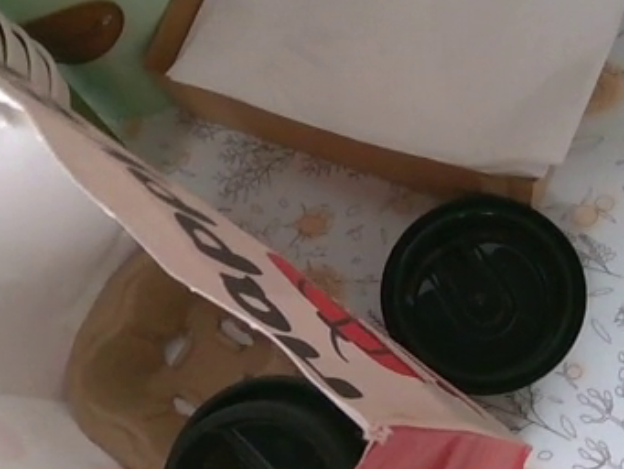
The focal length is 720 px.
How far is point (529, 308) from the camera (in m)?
0.322
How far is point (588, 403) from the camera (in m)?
0.332
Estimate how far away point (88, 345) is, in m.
0.337
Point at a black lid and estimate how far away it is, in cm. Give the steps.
Position in the image: (484, 290)
Opposite edges: (407, 232), (567, 352)
Span in pixels = sqrt((567 - 407)**2 + (352 - 232)**2) = 200 px
Physical span ~ 9.1 cm
Distance from the camera = focal length * physical span / span in pixels = 720 * 9.1 / 200 = 32.8 cm
